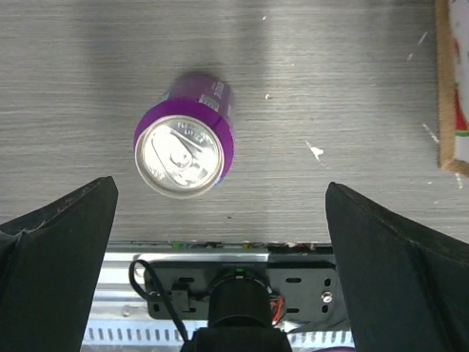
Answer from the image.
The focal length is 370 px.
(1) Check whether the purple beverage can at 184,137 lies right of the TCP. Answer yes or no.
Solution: No
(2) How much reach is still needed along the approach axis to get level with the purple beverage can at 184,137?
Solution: 61 mm
